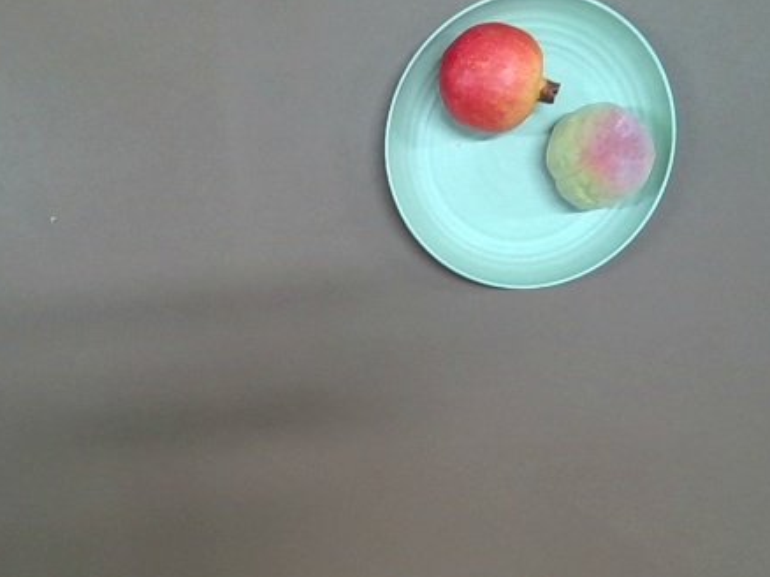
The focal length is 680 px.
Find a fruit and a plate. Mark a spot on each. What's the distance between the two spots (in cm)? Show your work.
Fruit: at (491, 69), depth ≈ 47.2 cm
Plate: at (475, 196), depth ≈ 56.0 cm
Gap across the image ≈ 6.8 cm
Depth gap = 56.0 − 47.2 = 8.8 cm
Total distance = √(gap across the image² + depth gap²) = √(6.8² + 8.8²) = 11.1 cm
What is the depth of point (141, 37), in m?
0.545
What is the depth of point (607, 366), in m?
0.596
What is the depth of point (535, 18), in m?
0.521
